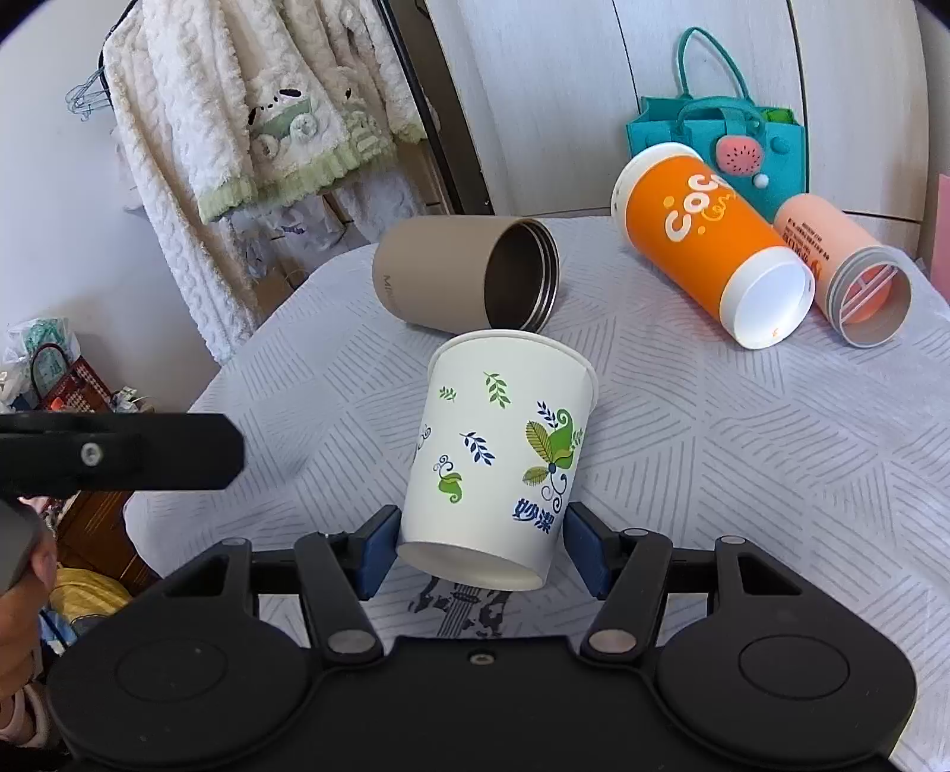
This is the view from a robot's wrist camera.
the paper cup near (499, 458) span across (cm)	4.9
length estimate for the paper cup near (499, 458) (cm)	7.9
the paper cup near (499, 458) z-depth (cm)	12.2
sensor-to-tablecloth near (772, 452) distance (cm)	16.2
